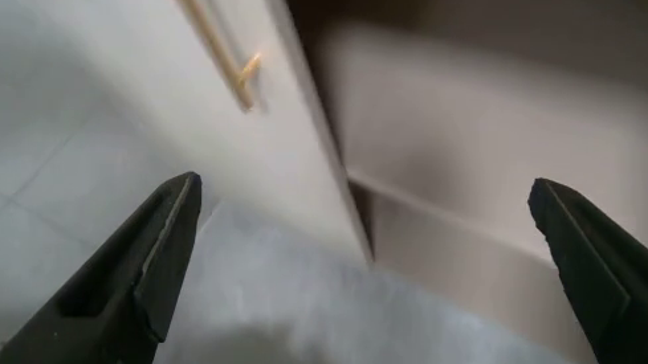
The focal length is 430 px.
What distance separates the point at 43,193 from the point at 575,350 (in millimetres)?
805

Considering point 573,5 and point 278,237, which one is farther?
point 278,237

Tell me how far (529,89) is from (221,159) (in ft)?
1.377

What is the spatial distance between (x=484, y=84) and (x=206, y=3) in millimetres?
321

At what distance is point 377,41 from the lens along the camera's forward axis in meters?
0.555

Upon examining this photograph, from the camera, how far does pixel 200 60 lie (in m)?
0.405

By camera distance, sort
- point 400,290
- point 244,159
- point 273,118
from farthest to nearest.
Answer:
point 400,290 > point 244,159 > point 273,118

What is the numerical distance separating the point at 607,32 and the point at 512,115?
0.159 metres

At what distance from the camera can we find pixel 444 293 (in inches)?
25.72

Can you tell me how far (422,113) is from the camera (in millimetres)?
494

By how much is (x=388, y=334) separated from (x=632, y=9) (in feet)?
1.966

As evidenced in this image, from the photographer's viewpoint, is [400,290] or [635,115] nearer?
[635,115]

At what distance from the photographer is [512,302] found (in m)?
0.619

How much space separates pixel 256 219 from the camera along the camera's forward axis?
0.959m

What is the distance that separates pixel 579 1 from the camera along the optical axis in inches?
20.49

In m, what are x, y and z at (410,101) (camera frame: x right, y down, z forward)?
(0.100, -0.093, 0.506)

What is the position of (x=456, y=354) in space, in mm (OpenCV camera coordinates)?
(228, 296, 728)

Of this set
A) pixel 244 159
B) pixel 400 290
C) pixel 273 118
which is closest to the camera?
pixel 273 118

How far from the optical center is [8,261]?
674 millimetres

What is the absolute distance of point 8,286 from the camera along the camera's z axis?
0.689 m

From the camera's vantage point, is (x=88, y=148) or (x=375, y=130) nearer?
(x=375, y=130)

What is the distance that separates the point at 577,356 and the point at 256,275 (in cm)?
58.3

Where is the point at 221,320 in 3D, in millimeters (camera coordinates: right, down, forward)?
(-203, 278, 865)
